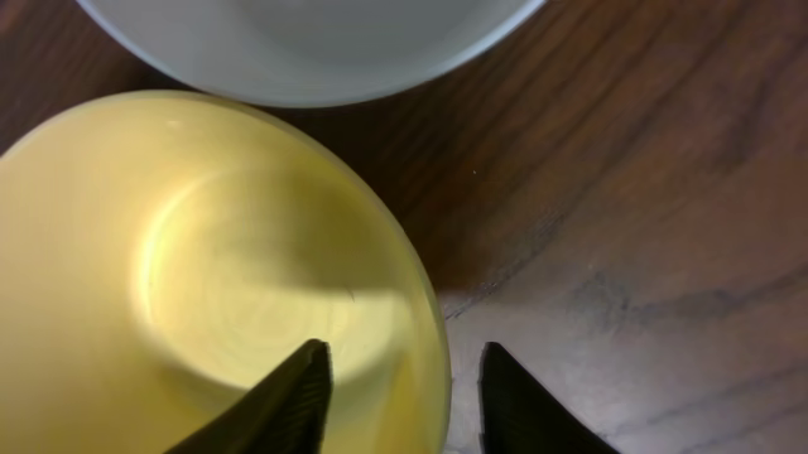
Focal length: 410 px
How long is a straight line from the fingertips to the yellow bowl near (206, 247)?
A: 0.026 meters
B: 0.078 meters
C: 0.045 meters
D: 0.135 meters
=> B: 0.078 meters
